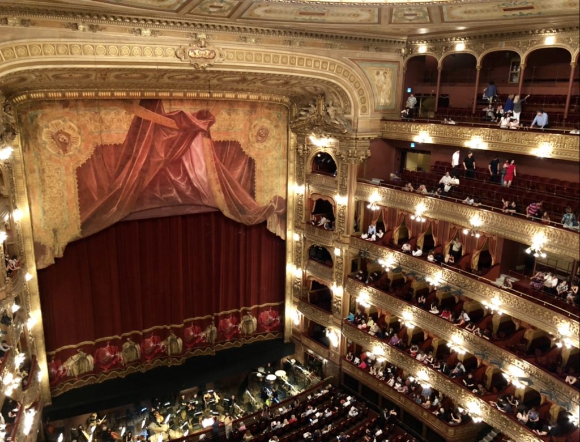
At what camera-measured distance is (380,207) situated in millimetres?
18375

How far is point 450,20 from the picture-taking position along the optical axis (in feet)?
45.1

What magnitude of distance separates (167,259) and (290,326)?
616 centimetres

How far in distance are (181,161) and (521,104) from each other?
11.3m

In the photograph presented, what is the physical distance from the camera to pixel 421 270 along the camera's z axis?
1667 cm

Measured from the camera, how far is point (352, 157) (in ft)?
59.1

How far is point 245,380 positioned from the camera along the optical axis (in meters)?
20.7

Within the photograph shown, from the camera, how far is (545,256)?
44.4 ft

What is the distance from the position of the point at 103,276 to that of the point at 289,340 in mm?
8204

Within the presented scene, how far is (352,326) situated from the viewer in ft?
62.4

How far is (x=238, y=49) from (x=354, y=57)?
13.7 ft

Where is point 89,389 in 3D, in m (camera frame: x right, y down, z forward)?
(-7.08, 5.96, 17.98)

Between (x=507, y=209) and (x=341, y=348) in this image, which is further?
(x=341, y=348)

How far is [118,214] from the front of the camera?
17.2 meters

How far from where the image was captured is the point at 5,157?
1375cm

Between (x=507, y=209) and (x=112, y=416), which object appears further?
(x=112, y=416)

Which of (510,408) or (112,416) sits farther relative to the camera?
(112,416)

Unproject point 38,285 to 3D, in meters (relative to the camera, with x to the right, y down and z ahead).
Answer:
(-8.24, 2.11, 16.69)

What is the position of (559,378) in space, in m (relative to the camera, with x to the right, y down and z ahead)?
(6.95, 4.06, 13.10)

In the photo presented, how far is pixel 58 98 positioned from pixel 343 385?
14.6 m

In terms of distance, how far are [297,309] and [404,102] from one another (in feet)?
30.4
